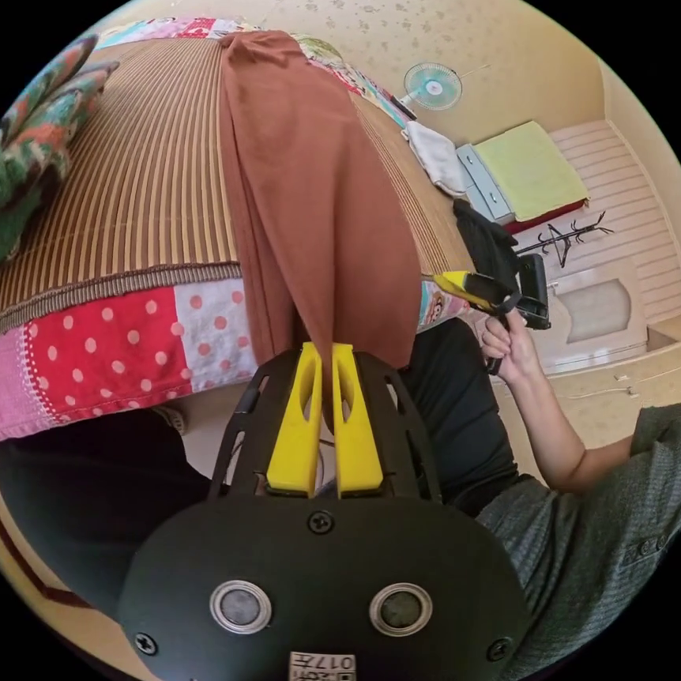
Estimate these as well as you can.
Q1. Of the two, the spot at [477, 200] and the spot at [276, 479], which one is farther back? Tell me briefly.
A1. Probably the spot at [477, 200].

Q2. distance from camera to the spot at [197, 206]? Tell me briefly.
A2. It's about 15.1 centimetres away.

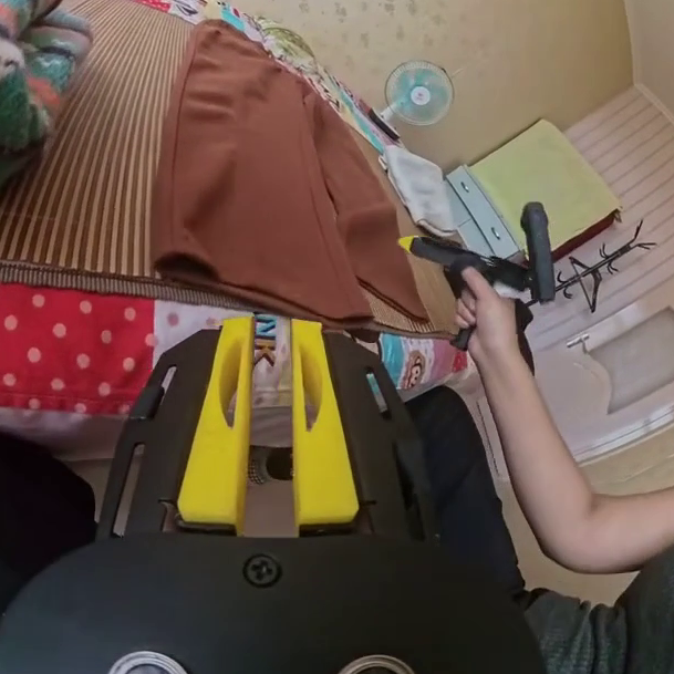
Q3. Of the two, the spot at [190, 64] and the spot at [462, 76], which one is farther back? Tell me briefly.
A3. Probably the spot at [462, 76].

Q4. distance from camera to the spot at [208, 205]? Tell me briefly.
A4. It's about 29.1 centimetres away.

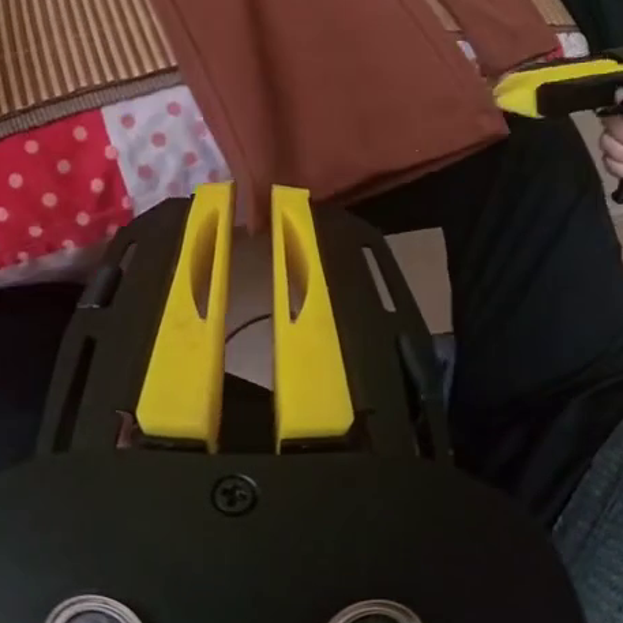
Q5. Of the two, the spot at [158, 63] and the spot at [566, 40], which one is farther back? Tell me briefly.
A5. Probably the spot at [566, 40].

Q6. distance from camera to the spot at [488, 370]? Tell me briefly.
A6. It's about 47.0 centimetres away.

